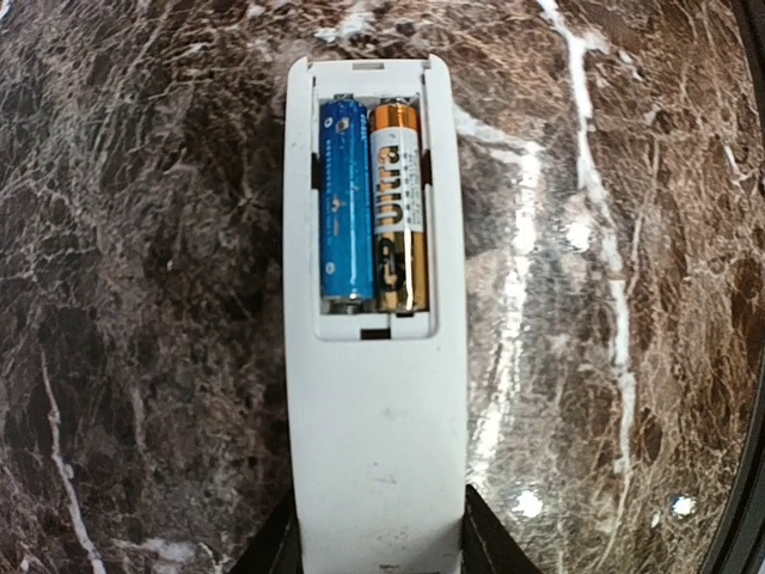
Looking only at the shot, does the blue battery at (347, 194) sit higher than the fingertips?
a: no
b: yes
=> b
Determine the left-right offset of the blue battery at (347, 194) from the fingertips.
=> left: 0.3 inches
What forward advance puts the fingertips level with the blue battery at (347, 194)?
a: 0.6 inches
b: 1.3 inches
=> a
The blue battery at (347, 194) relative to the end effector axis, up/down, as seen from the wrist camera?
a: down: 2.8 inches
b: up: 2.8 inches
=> b
